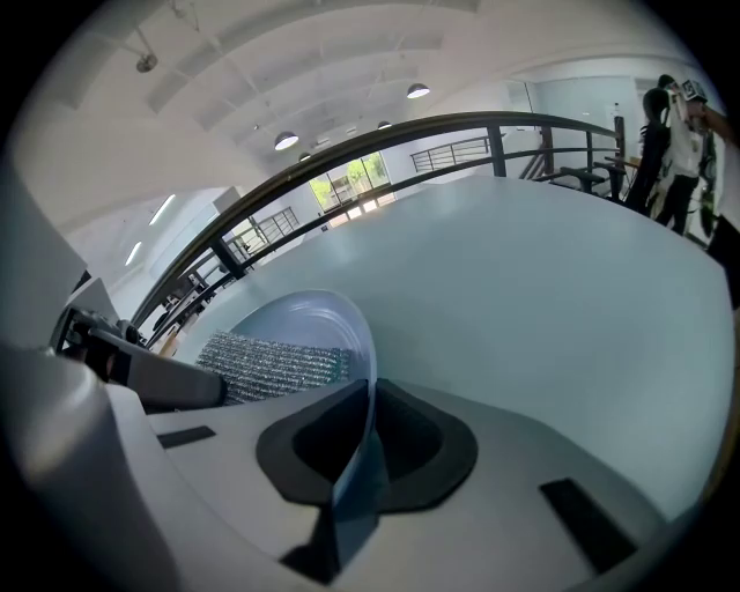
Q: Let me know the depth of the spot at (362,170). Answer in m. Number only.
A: 5.618
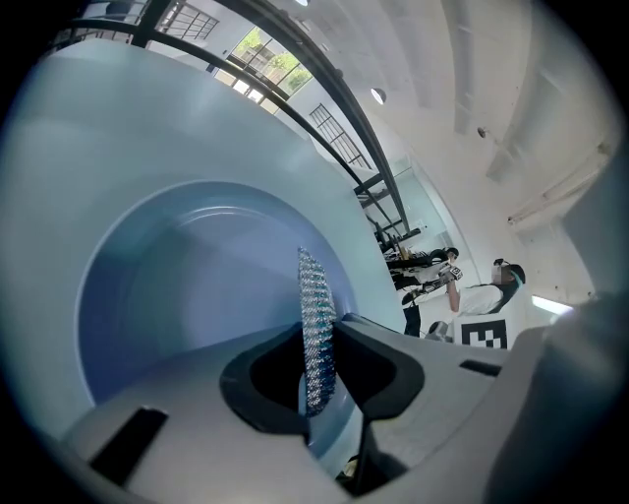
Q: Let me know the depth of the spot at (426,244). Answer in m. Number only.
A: 4.165
